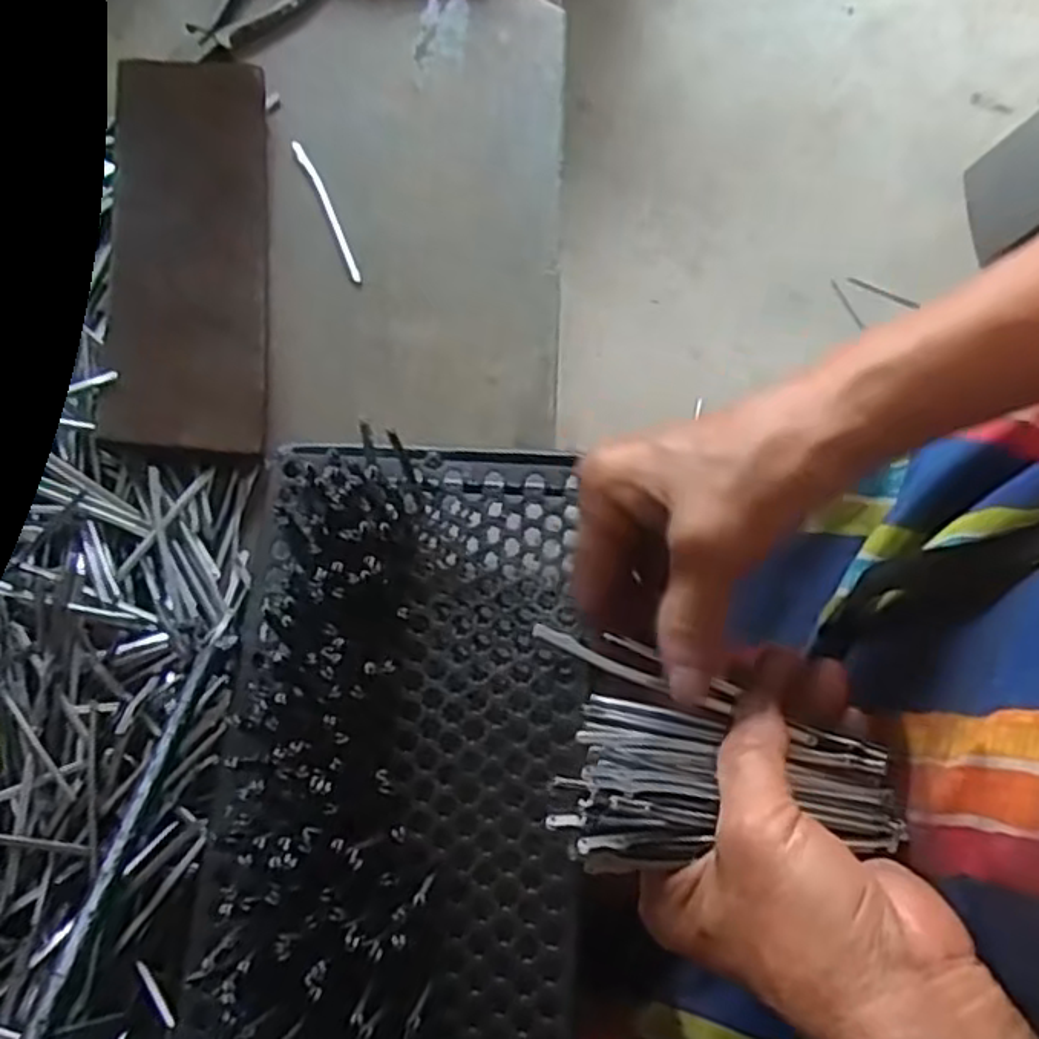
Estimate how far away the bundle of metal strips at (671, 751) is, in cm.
31.0
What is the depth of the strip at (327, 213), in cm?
55.0
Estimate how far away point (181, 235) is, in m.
0.515
